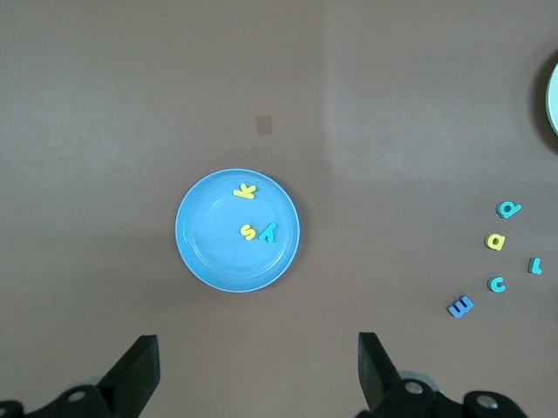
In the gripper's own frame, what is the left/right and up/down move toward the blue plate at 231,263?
Move the gripper 74 millimetres left and 56 millimetres down.
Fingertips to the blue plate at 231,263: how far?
The blue plate at 231,263 is 404 millimetres away.
